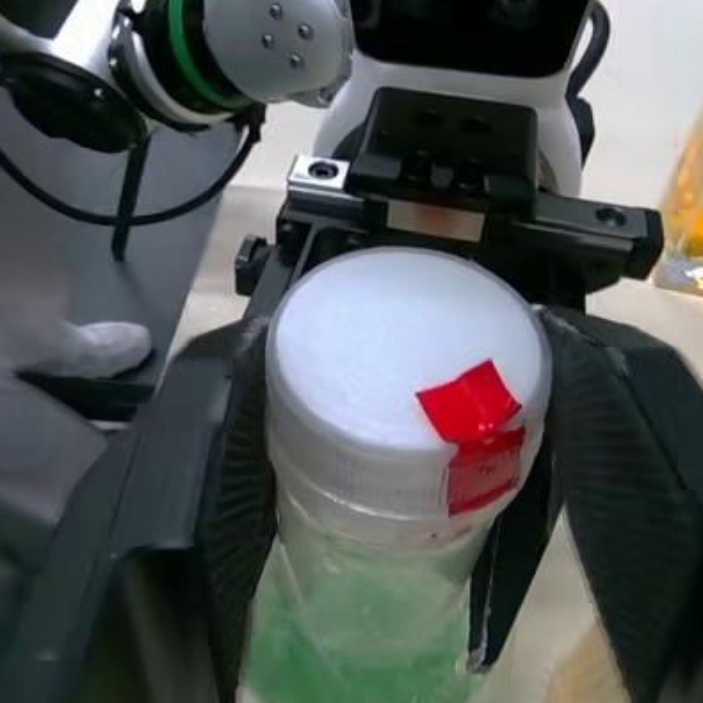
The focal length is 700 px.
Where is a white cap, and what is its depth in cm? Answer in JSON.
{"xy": [381, 326], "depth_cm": 8.8}
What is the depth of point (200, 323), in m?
0.34
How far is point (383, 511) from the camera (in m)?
0.08
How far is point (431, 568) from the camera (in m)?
0.10
